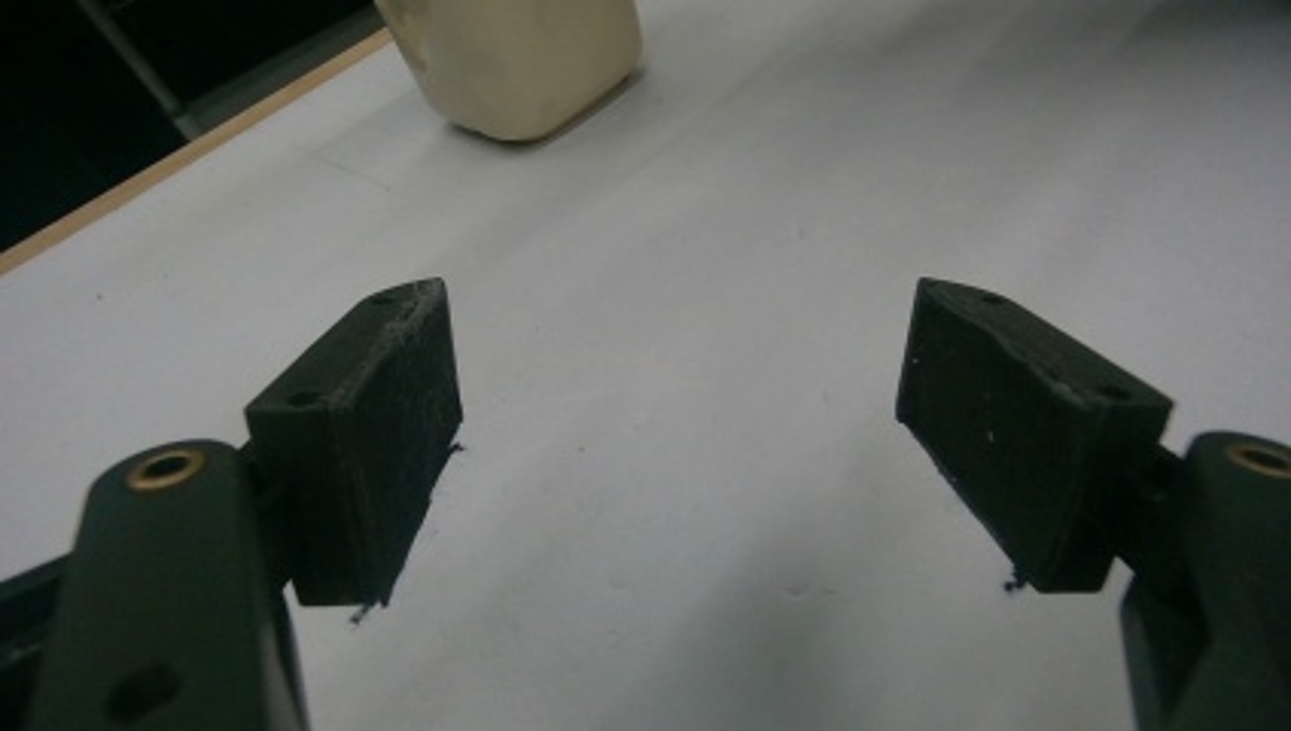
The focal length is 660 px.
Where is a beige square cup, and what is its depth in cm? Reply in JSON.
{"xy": [519, 62], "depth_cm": 24.1}
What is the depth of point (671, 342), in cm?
18.1
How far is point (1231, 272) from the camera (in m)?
0.152
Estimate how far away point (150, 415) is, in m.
0.215
